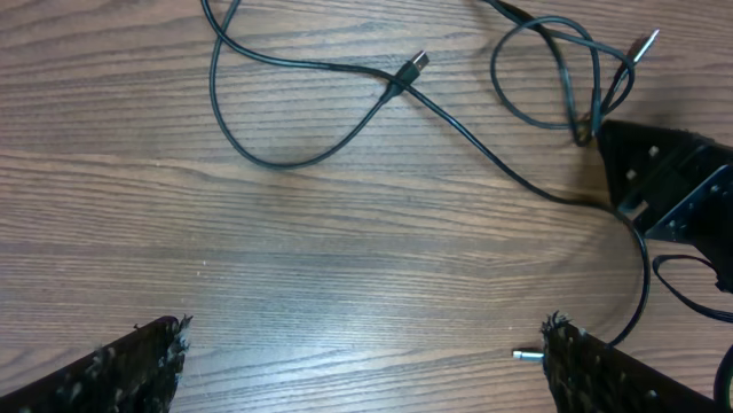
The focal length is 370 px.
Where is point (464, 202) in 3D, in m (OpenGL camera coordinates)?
(0.085, 0.004, -0.329)

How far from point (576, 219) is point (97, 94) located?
41.8 cm

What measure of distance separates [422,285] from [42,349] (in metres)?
0.331

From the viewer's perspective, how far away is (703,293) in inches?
14.73

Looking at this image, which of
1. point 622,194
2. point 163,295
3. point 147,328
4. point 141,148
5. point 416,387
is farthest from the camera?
point 416,387

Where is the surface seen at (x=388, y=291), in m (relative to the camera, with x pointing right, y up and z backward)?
(0.019, -0.077, -0.337)

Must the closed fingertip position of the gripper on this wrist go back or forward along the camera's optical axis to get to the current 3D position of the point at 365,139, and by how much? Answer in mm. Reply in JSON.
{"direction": "forward", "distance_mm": 215}

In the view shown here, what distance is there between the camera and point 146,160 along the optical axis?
29.5 cm

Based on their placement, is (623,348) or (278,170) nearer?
(278,170)

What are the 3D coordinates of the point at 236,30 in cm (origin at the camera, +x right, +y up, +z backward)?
(-10.1, 13.6, -28.5)

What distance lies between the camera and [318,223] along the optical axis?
0.319 metres

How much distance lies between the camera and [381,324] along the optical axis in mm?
342

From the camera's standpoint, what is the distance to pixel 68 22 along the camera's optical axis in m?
0.272

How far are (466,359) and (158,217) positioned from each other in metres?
0.306

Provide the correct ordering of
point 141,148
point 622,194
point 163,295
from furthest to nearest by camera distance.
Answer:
1. point 163,295
2. point 141,148
3. point 622,194

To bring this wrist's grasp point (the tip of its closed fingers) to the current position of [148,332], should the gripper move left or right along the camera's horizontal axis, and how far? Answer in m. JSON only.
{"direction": "left", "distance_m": 0.048}

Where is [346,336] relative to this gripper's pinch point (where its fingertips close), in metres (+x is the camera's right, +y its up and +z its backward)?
(-0.019, -0.085, -0.245)

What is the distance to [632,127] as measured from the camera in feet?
0.914

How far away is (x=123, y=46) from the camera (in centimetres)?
27.9

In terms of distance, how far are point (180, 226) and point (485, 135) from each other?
0.268 metres

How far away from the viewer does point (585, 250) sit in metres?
0.351

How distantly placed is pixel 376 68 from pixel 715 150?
23.2 centimetres

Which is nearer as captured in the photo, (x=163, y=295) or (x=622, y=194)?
(x=622, y=194)

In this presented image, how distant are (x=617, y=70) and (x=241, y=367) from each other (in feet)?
1.397

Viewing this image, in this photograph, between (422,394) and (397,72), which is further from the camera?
(422,394)

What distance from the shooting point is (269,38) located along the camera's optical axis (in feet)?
0.947

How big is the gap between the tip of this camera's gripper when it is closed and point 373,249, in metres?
0.233
